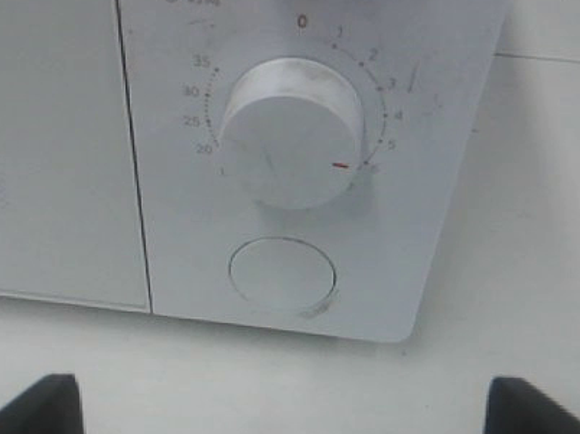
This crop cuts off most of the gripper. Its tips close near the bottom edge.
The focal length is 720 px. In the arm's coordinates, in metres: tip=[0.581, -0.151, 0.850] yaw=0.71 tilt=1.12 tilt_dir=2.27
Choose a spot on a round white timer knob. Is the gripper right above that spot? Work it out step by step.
Round white timer knob: pixel (290, 134)
Where the gripper would land: below the picture
Offset right in the picture: about 0.004 m
Offset up in the picture: about 0.083 m
Picture right, in the arm's axes = (cos(yaw), sin(yaw)) = (cos(0.71), sin(0.71)) = (0.758, 0.652)
Picture up, in the arm's axes = (-sin(yaw), cos(yaw)) = (-0.652, 0.758)
Move = offset right * picture right + offset up * picture up = 0.004 * (0.758, 0.652) + 0.083 * (-0.652, 0.758) = (-0.051, 0.066) m
New position = tip + move = (0.581, -0.151) + (-0.051, 0.066) = (0.530, -0.085) m
Length of the move = sqrt((-0.051)^2 + 0.066^2) = 0.083 m
Lined up (within 0.02 m)? 0.083 >= 0.02, so no
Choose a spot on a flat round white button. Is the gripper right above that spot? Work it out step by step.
Flat round white button: pixel (284, 277)
Where the gripper would land: below the picture
Offset right in the picture: about 0.005 m
Offset up in the picture: about 0.096 m
Picture right, in the arm's axes = (cos(yaw), sin(yaw)) = (cos(0.71), sin(0.71)) = (0.758, 0.652)
Picture up, in the arm's axes = (-sin(yaw), cos(yaw)) = (-0.652, 0.758)
Move = offset right * picture right + offset up * picture up = 0.005 * (0.758, 0.652) + 0.096 * (-0.652, 0.758) = (-0.059, 0.076) m
New position = tip + move = (0.581, -0.151) + (-0.059, 0.076) = (0.522, -0.075) m
Length of the move = sqrt((-0.059)^2 + 0.076^2) = 0.096 m
Lined up (within 0.02 m)? 0.096 >= 0.02, so no
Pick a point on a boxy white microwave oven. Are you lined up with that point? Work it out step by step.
Boxy white microwave oven: pixel (458, 49)
Where the gripper would land: below the picture
Offset right in the picture: about 0.045 m
Offset up in the picture: about 0.095 m
Picture right, in the arm's axes = (cos(yaw), sin(yaw)) = (cos(0.71), sin(0.71)) = (0.758, 0.652)
Picture up, in the arm's axes = (-sin(yaw), cos(yaw)) = (-0.652, 0.758)
Move = offset right * picture right + offset up * picture up = 0.045 * (0.758, 0.652) + 0.095 * (-0.652, 0.758) = (-0.028, 0.101) m
New position = tip + move = (0.581, -0.151) + (-0.028, 0.101) = (0.553, -0.050) m
Length of the move = sqrt((-0.028)^2 + 0.101^2) = 0.105 m
Lined up (within 0.02 m)? 0.105 >= 0.02, so no
